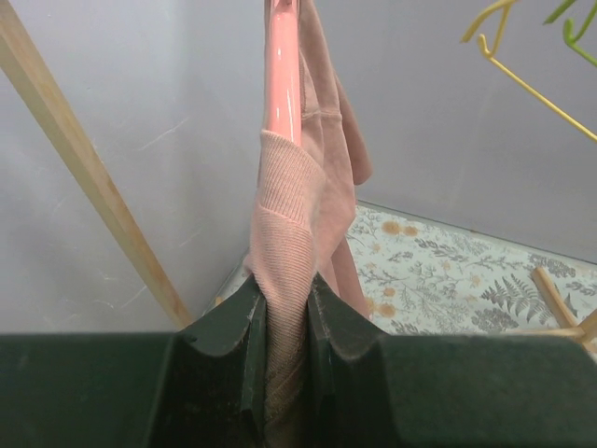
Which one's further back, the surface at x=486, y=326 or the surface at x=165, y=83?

the surface at x=486, y=326

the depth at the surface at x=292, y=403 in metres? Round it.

0.10 metres

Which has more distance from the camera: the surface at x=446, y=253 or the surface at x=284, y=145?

the surface at x=446, y=253

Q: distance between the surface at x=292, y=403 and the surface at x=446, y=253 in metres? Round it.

0.70 metres

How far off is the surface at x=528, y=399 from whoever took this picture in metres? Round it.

0.03 metres

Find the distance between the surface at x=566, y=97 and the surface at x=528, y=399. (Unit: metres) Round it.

0.69 metres

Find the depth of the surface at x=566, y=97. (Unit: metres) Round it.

0.55 metres

